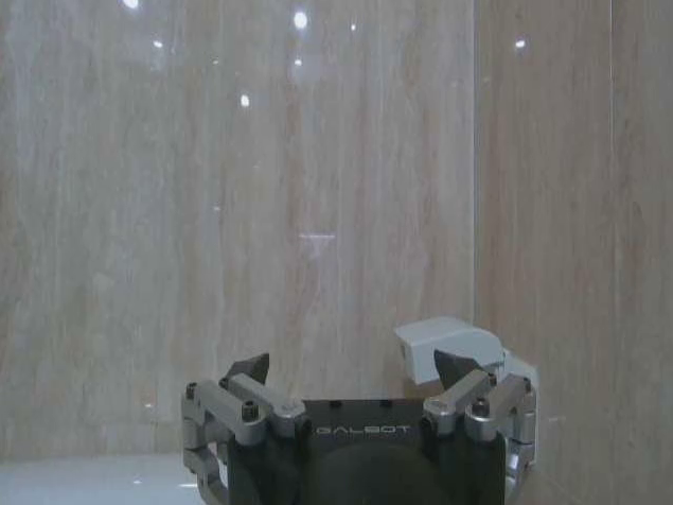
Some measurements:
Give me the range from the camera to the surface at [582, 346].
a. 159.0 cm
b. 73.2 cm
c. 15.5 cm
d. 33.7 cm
d
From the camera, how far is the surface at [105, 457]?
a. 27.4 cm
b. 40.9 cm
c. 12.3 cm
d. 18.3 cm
b
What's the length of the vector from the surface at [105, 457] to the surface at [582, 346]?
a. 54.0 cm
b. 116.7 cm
a
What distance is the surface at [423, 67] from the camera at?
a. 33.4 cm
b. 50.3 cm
b
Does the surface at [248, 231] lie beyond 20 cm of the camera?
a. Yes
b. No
a
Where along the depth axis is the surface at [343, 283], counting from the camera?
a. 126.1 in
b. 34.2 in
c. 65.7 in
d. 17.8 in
d
